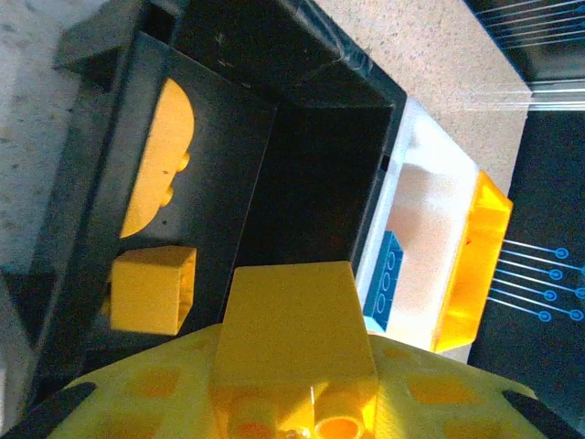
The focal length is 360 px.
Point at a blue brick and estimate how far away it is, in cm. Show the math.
Pixel: (386, 274)
Edge pixels: (374, 320), (394, 234)
Size in the image = √((394 − 374)² + (320 − 234)²) = 88 px
True size ≈ 6.2 cm
Depth = focal length × true size / size in the image = 360 × 6.2 / 88 = 25.4 cm
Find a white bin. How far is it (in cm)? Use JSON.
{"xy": [430, 210], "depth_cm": 26.0}
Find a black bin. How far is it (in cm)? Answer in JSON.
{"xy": [311, 165], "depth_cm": 18.3}
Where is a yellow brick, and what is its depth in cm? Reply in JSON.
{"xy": [292, 320], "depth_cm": 7.8}
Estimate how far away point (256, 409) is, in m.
0.064
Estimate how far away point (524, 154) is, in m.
0.623
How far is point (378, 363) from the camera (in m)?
0.072
